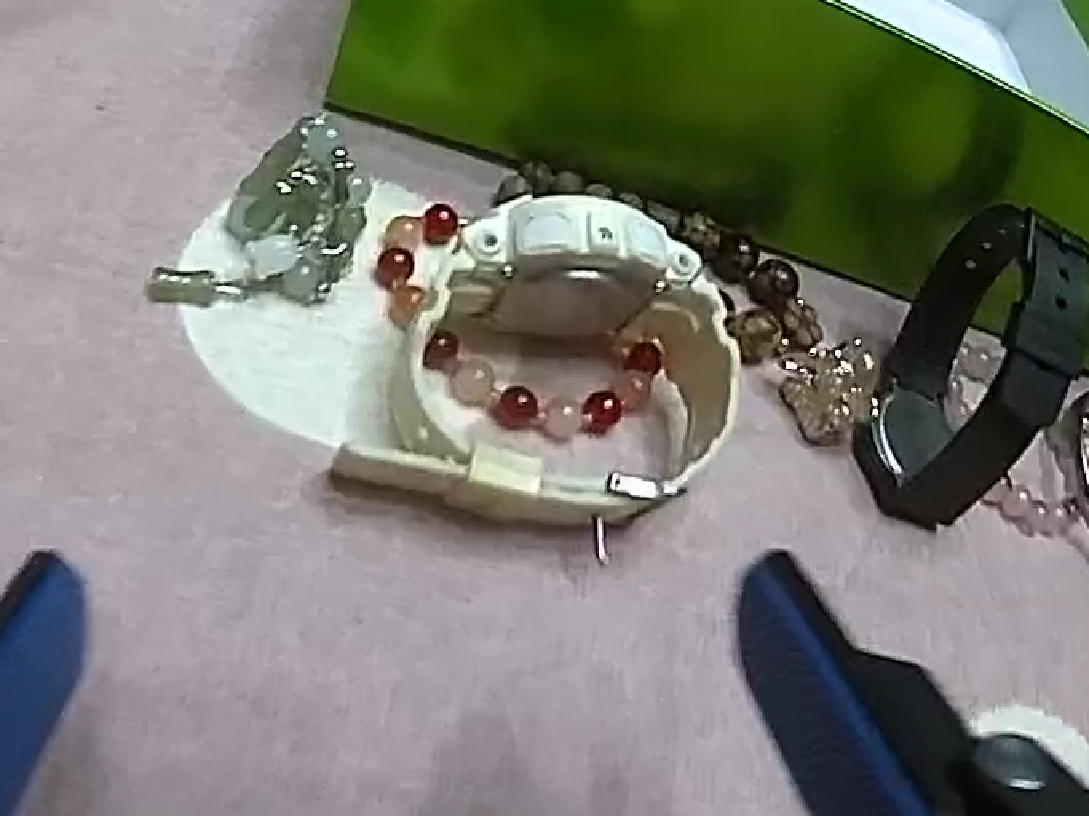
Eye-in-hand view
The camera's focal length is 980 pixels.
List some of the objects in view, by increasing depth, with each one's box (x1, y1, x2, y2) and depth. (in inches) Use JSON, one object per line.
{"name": "white wristwatch", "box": [332, 195, 741, 524], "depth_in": 7.0}
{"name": "red bead bracelet", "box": [372, 203, 664, 442], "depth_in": 7.6}

